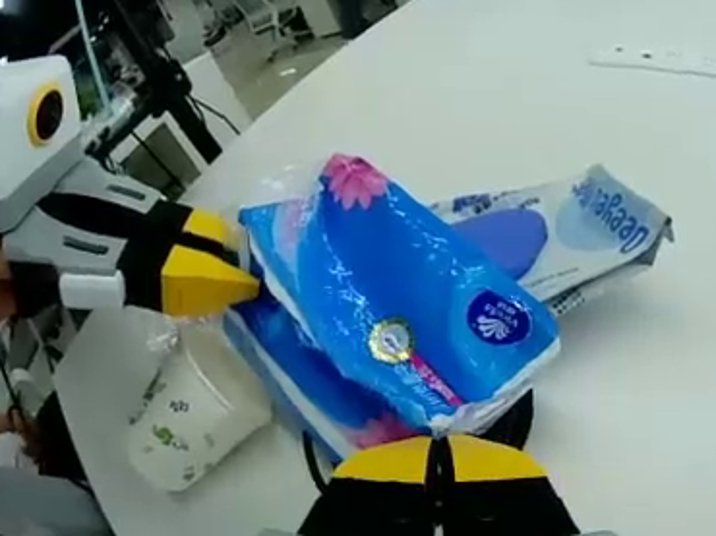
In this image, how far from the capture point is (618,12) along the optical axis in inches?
15.02

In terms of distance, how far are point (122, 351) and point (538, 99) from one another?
1.518ft

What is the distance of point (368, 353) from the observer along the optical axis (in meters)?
0.155

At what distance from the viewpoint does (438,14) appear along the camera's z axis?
0.607 metres

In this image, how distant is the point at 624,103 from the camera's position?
10.46 inches

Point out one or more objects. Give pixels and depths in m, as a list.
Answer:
- bag [593, 223]: 0.181 m
- bottle [192, 409]: 0.188 m

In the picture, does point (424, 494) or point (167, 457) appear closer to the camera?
point (424, 494)

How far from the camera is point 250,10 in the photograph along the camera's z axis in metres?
3.924

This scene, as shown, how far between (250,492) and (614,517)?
0.187 metres

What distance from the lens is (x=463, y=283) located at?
0.144m

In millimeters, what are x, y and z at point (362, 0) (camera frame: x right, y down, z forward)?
(-56, -2437, 3174)

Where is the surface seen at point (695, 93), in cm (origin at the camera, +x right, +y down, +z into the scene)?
(28.2, -15.1, 23.5)

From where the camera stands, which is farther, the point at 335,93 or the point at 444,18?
the point at 444,18

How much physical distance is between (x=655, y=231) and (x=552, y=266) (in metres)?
0.052

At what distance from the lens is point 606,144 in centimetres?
24.7

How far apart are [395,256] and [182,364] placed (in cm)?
12.7

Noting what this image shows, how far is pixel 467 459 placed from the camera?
8.9 cm

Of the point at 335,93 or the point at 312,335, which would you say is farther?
the point at 335,93
